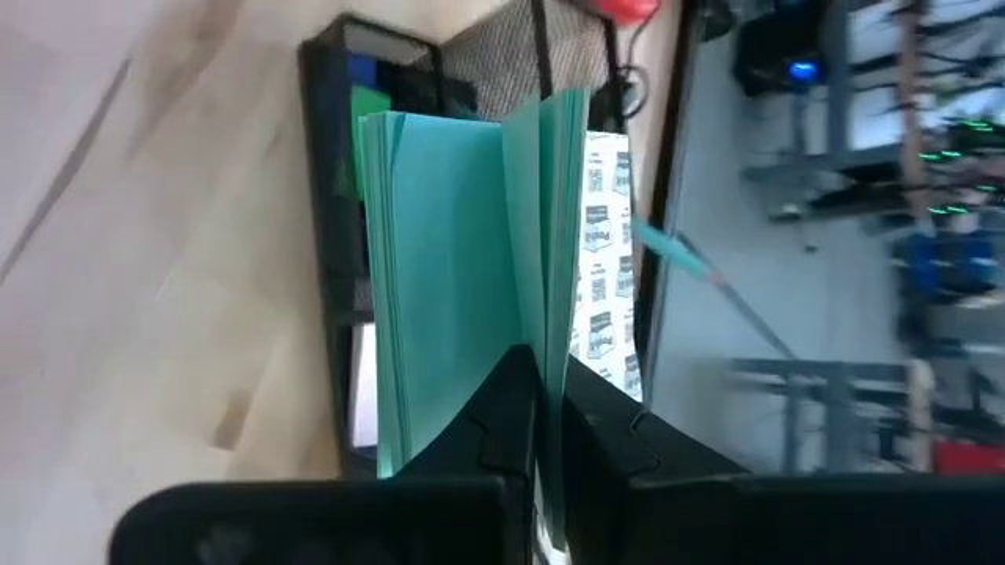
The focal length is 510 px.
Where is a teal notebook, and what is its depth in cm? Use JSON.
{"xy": [473, 182], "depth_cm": 10.2}
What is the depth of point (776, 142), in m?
3.40
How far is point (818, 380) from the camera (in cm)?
273.0
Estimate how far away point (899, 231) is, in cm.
379.4
